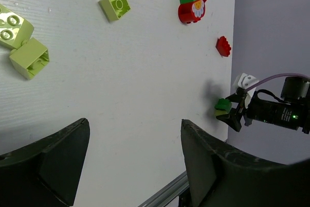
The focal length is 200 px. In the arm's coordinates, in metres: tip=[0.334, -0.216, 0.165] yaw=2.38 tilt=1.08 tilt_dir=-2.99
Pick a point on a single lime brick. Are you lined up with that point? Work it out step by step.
Single lime brick: pixel (115, 4)
Going straight down, the gripper lands at: (45, 105)
Error right in the image ~ 0.091 m
Error up in the image ~ 0.135 m
Image right, in the arm's axes = (cos(yaw), sin(yaw)) = (cos(2.38), sin(2.38)) = (-0.724, 0.690)
Image up, in the arm's axes = (-sin(yaw), cos(yaw)) = (-0.690, -0.724)
Move = error right * image right + error up * image up = 0.091 * (-0.724, 0.690) + 0.135 * (-0.690, -0.724) = (-0.159, -0.035) m
Target = tip + move = (0.334, -0.216) + (-0.159, -0.035) = (0.175, -0.251) m
Distance to move = sqrt((-0.159)**2 + (-0.035)**2) = 0.163 m
Lined up (within 0.02 m)? 0.163 >= 0.02, so no
